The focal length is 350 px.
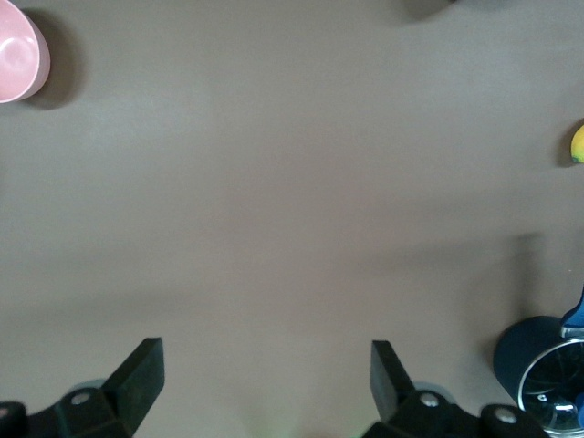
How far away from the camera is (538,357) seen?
511mm

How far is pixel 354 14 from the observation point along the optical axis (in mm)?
492

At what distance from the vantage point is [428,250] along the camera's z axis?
56.6cm

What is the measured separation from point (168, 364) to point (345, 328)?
317mm

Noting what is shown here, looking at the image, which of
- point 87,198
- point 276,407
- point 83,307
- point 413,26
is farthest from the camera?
point 276,407

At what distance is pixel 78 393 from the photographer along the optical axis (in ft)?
0.35

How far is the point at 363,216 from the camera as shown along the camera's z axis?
0.55 metres

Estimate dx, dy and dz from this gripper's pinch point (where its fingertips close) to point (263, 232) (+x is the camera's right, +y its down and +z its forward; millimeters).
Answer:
(-38, -41, 398)

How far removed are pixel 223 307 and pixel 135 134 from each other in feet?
1.01

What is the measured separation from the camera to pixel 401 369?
12.4 centimetres

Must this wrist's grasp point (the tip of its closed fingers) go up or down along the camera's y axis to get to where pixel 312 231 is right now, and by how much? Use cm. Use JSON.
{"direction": "up", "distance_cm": 4.3}

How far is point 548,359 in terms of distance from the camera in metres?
0.53

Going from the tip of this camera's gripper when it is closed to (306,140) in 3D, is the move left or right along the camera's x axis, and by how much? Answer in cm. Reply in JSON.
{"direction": "right", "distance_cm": 2.9}

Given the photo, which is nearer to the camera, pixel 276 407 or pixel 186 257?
pixel 186 257

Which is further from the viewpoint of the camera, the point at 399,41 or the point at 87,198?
the point at 87,198

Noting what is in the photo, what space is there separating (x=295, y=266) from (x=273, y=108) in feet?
0.82

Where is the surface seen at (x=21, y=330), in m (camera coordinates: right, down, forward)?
(-0.473, 0.191, 0.606)

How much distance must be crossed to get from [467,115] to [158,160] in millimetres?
470

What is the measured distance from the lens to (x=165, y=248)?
1.872 feet

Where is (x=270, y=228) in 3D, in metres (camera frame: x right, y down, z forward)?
(-0.038, 0.013, 0.560)

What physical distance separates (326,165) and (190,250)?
0.840ft

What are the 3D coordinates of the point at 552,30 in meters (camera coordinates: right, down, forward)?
(0.364, -0.268, 0.494)

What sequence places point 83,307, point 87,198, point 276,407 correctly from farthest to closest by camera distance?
point 276,407
point 83,307
point 87,198

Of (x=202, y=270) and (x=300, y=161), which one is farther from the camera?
(x=202, y=270)

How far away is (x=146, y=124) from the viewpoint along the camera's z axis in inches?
20.79

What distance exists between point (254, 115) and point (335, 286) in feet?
0.98

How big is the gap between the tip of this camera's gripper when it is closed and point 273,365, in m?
0.49
